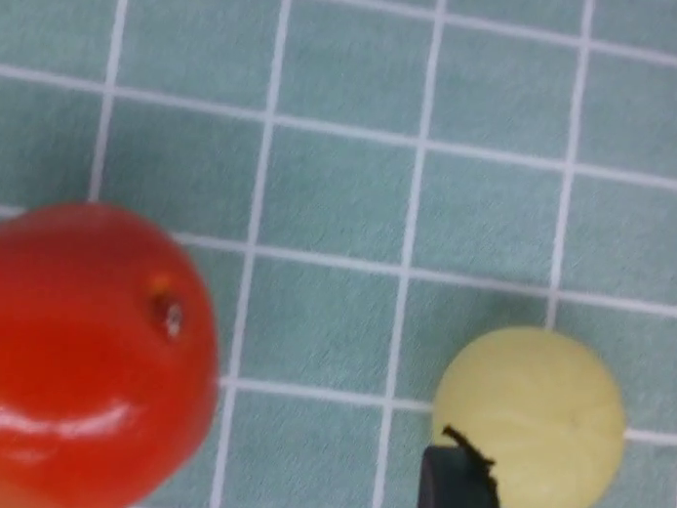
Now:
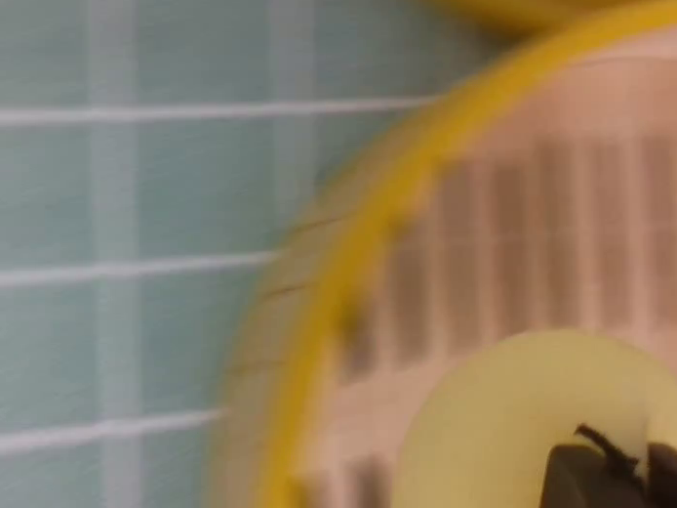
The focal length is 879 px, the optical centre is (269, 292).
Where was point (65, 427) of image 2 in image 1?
[668, 303]
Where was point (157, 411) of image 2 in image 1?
out of view
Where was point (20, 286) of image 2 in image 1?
[655, 188]
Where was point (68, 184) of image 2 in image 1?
out of view
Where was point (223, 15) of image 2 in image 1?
out of view
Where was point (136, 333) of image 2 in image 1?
out of view
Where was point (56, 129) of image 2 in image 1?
out of view
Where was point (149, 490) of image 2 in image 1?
out of view
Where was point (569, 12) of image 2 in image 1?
out of view
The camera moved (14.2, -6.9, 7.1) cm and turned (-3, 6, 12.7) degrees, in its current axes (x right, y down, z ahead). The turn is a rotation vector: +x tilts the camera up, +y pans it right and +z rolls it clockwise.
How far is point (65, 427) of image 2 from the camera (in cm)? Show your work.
In image 1: (668, 303)
Lens distortion: small
Corrected for the turn = (668, 303) rotated by (3, -6, -12.7) degrees = (551, 183)
Disparity in x = 551 - 65 = 486 px
Pixels from centre = 551 - 269 = 282 px
Depth = (focal length * move right - pixels from centre * move ahead) / disparity = (879 * 14.2 - 282 * 7.1) / 486 = (12481.8 - 2002.2) / 486 = 10479.6 / 486 = 21.6 cm
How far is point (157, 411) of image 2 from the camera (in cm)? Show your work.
In image 1: out of view, so can't triangulate
Depth: about 22.2 cm
